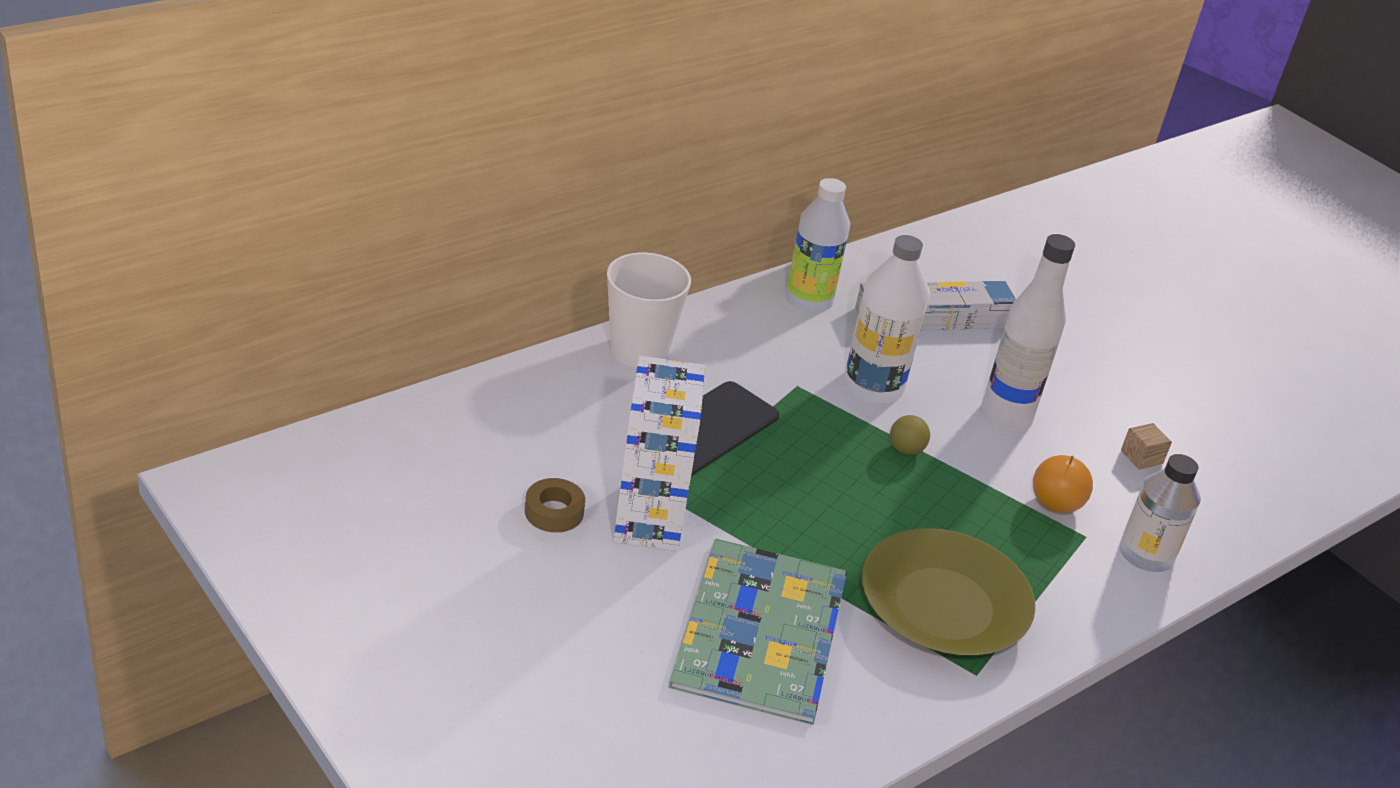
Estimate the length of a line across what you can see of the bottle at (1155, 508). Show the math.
Actual size ≈ 5.6 cm
Edges: (1136, 500), (1191, 523)
Size in pixels = √((1191 − 1136)² + (523 − 500)²) = 60 px
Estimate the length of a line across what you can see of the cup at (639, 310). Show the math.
Actual size ≈ 7.8 cm
Edges: (609, 310), (681, 310)
Size in pixels = 681 − 609 = 72 px
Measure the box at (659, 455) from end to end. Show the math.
Actual size ≈ 18.6 cm
Edges: (646, 546), (673, 360)
Size in pixels = √((673 − 646)² + (546 − 360)²) = 188 px
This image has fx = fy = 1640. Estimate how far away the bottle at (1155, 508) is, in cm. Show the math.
Depth = focal length × actual size ÷ size in pixels = 1640 × 5.6 ÷ 60 = 153.1 cm
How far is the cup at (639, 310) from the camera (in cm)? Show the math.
Depth = focal length × actual size ÷ size in pixels = 1640 × 7.8 ÷ 72 = 177.7 cm
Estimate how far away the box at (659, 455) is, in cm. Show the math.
Depth = focal length × actual size ÷ size in pixels = 1640 × 18.6 ÷ 188 = 162.3 cm
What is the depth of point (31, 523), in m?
2.383
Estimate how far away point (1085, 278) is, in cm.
207.4
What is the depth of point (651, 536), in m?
1.582
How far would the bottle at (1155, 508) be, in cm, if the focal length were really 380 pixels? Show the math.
Depth = focal length × actual size ÷ size in pixels = 380 × 5.6 ÷ 60 = 35.5 cm
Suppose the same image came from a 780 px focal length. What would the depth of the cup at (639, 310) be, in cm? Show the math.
Depth = focal length × actual size ÷ size in pixels = 780 × 7.8 ÷ 72 = 84.5 cm
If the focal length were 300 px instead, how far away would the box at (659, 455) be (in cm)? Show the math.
Depth = focal length × actual size ÷ size in pixels = 300 × 18.6 ÷ 188 = 29.7 cm
